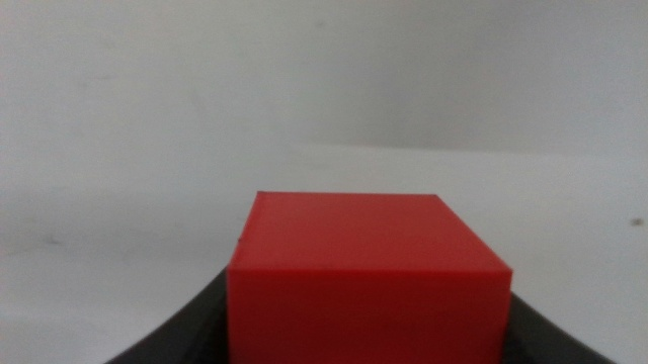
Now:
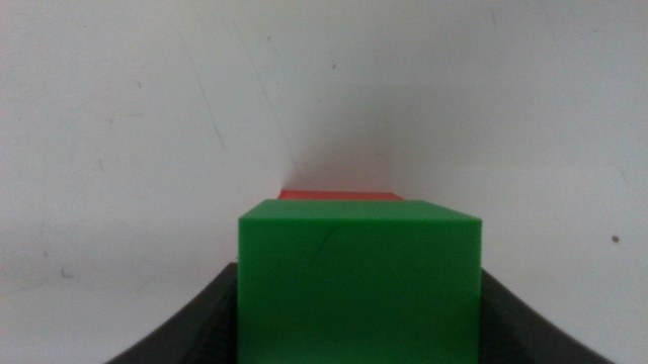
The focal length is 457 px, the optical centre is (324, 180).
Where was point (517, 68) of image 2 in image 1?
[536, 26]
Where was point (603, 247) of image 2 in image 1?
[623, 230]
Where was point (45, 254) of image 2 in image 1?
[32, 220]
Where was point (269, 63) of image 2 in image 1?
[253, 21]
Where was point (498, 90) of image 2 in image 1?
[512, 52]
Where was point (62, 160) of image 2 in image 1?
[42, 126]
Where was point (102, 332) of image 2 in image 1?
[93, 297]
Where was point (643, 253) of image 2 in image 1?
out of view
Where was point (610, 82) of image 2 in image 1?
[645, 44]
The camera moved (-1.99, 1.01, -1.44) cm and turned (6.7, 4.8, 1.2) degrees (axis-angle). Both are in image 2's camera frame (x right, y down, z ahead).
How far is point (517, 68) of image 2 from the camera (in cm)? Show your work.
Same point in image 1: (536, 26)
Lens distortion: small
Without the rotation = (536, 26) rotated by (-6.7, -4.8, -1.2) degrees = (483, 84)
Disparity in x = 483 - 517 = -34 px
Pixels from centre = 483 - 324 = 159 px
Depth = (focal length × move right - pixels from centre × move ahead) / disparity = (457 × (-1.99) - 159 × (-1.44)) / (-34) = (-909.43 - (-228.96)) / (-34) = -680.47 / (-34) = 20.0 cm
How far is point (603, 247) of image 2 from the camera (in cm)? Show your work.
Same point in image 1: (623, 230)
Lens distortion: small
Without the rotation = (623, 230) rotated by (-6.7, -4.8, -1.2) degrees = (577, 275)
Disparity in y = 275 - 247 = 28 px
Pixels from centre = 275 - 180 = 95 px
Depth = (focal length × move down - pixels from centre × move ahead) / disparity = (457 × 1.01 - 95 × (-1.44)) / 28 = (461.57 - (-136.8)) / 28 = 598.37 / 28 = 21.4 cm
